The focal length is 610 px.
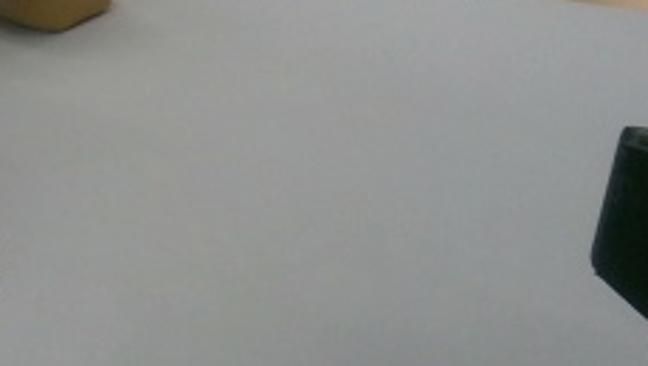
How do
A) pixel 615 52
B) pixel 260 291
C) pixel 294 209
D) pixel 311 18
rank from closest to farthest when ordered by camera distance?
pixel 260 291
pixel 294 209
pixel 615 52
pixel 311 18

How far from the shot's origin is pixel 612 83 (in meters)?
0.318

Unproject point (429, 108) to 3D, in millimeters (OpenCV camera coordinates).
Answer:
(48, -35, 295)

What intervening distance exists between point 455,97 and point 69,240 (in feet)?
0.625

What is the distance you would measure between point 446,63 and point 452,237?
0.452 ft

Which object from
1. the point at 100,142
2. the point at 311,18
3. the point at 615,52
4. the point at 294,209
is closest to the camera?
the point at 294,209

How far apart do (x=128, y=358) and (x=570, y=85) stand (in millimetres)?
247

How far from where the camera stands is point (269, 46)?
34.7 centimetres

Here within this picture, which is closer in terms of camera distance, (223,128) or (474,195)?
(474,195)

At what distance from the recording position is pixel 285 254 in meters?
0.214

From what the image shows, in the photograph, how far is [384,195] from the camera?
0.792 feet

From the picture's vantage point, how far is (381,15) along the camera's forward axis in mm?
386

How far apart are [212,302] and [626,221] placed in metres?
0.135

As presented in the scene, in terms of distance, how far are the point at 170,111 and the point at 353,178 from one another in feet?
0.325

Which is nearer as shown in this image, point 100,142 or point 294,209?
point 294,209

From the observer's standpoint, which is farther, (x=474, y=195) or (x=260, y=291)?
(x=474, y=195)

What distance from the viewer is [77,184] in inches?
9.48

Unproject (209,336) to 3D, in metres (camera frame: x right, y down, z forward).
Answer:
(-0.035, 0.047, 0.185)

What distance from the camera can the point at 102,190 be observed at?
0.781 feet

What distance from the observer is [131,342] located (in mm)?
181

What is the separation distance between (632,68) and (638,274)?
27.6 centimetres

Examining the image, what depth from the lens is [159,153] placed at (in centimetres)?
25.9

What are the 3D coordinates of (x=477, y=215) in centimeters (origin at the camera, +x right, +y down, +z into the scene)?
(5.5, 1.2, 23.4)
